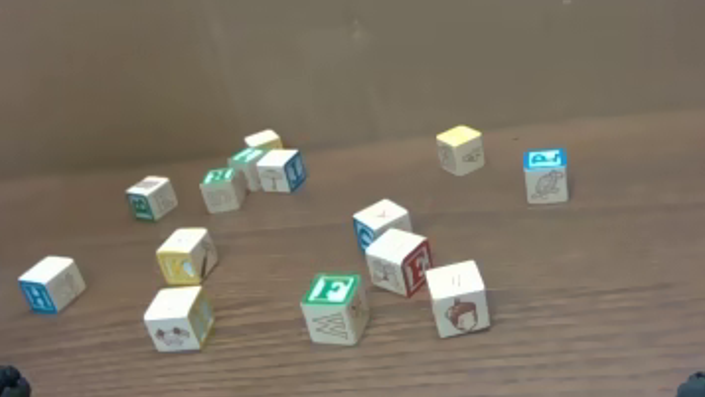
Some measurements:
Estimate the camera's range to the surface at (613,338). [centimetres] The surface at (613,338) appears at a camera distance of 34.7 centimetres.
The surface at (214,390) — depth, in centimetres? Relative to the camera, the surface at (214,390) sits at a depth of 38.3 centimetres.
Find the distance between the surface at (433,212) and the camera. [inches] From the viewpoint of this photo, the surface at (433,212) is 20.0 inches away.
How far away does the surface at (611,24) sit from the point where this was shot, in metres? The range from the camera to the surface at (611,24) is 0.552 metres.
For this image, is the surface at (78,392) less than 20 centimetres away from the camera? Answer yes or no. no
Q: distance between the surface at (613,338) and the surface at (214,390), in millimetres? As the crow flies, the surface at (613,338) to the surface at (214,390) is 228 millimetres.
